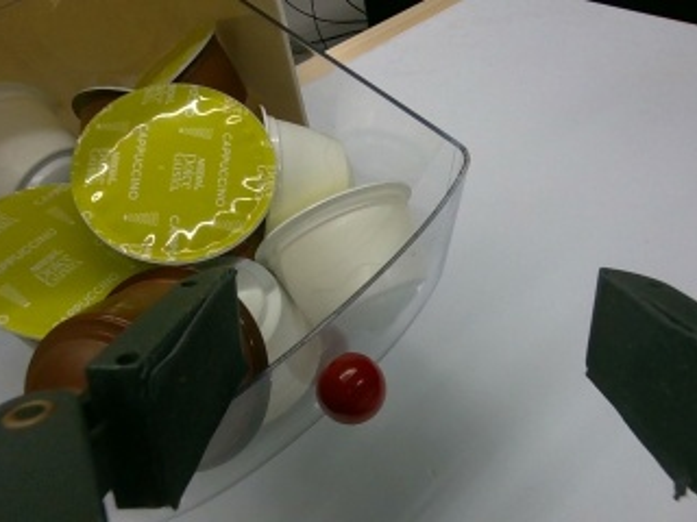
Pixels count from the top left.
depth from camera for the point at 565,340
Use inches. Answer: 10 in
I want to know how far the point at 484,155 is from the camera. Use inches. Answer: 14 in
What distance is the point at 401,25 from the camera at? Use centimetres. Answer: 53 cm
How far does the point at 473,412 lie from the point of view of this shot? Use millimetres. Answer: 227 mm
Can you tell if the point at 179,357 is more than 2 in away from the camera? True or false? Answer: true
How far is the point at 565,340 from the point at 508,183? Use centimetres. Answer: 13 cm
